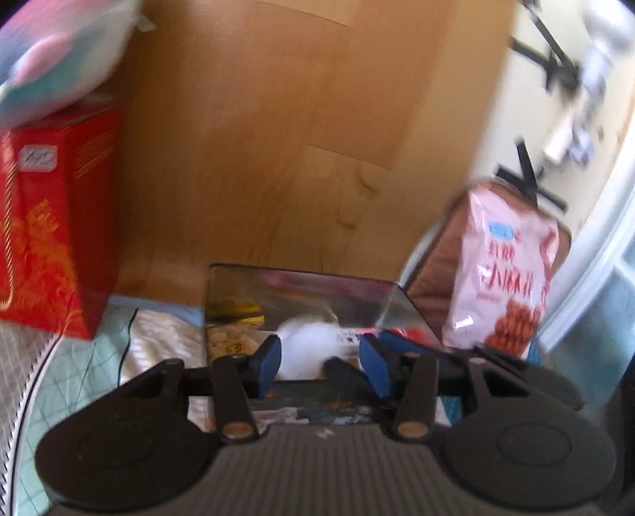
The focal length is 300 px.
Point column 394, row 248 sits 349 mm from the camera.
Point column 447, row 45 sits 196 mm from the camera.
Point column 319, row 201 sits 285 mm from the camera.
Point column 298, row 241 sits 315 mm from the camera.
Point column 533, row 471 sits 38 mm from the camera.
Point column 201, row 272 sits 302 mm from the camera.
